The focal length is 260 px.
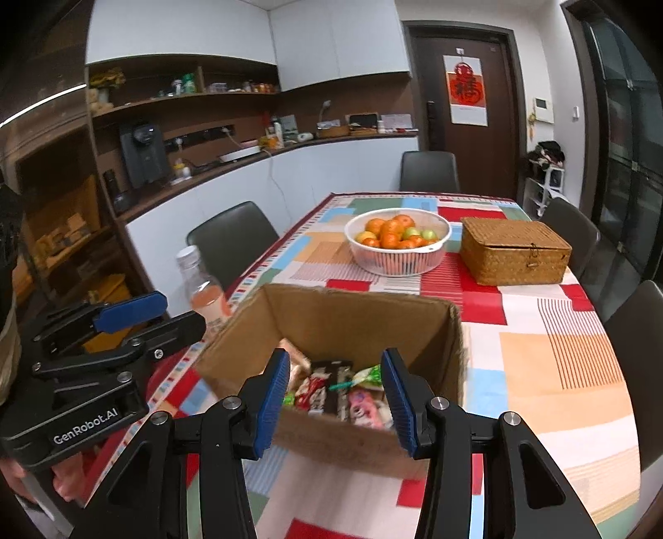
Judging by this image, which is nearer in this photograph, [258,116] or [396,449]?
[396,449]

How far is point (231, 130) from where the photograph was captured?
5.179 ft

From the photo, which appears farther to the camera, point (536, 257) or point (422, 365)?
point (536, 257)

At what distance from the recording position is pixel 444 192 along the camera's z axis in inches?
56.14

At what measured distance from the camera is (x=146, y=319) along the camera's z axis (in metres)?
0.14

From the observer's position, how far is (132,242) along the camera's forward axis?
0.72 metres

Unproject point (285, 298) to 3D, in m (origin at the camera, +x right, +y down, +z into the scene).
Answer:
(-0.062, 0.016, 0.312)

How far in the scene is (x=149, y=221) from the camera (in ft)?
2.55

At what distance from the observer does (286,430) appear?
0.668 ft

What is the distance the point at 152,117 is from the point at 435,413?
1706mm

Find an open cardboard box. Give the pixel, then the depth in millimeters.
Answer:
(331,319), 304 millimeters

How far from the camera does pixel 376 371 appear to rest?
0.30m

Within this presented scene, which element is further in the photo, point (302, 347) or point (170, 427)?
point (302, 347)

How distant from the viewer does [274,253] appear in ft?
2.34

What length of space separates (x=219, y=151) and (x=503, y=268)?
1.83 metres

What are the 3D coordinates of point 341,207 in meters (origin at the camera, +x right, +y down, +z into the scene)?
(0.026, -0.311, 0.991)

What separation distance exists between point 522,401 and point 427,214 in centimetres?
52.3

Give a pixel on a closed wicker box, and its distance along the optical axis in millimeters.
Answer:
(514, 251), 412 millimeters

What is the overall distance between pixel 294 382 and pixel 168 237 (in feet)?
2.96
